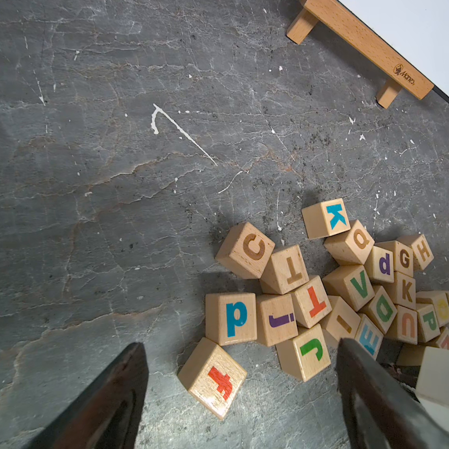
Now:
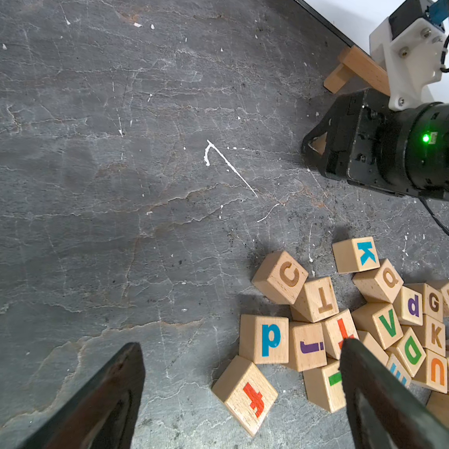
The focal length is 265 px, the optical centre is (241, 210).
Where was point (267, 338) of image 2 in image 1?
[233, 317]
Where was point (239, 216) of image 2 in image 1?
[197, 189]
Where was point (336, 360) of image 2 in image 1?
[307, 330]
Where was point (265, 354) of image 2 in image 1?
[231, 334]
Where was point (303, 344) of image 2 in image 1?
[272, 318]
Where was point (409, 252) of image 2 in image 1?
[380, 210]
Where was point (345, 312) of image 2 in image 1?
[316, 279]
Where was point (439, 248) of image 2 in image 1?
[409, 204]
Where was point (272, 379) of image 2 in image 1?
[242, 356]
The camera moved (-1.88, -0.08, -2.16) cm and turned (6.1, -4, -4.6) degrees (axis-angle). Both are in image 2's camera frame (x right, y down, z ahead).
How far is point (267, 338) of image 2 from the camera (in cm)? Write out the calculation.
In image 1: (233, 317)
Lens distortion: small, but non-square pixels can throw off triangulation
Estimated depth ≈ 19.5 cm
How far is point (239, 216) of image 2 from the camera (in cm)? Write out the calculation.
In image 1: (197, 189)
Lens distortion: small
Corrected for the turn = (197, 189) rotated by (-6.1, 4, 4.6) degrees = (217, 215)
Disparity in x = 217 - 239 = -22 px
Pixels from centre = 217 - 241 = -24 px
Depth = (focal length · move right - pixels from centre · move ahead) / disparity = (265 · (-1.88) - (-24) · (-2.16)) / (-22) = (-498.2 - 51.84) / (-22) = -550.04 / (-22) = 25.0 cm
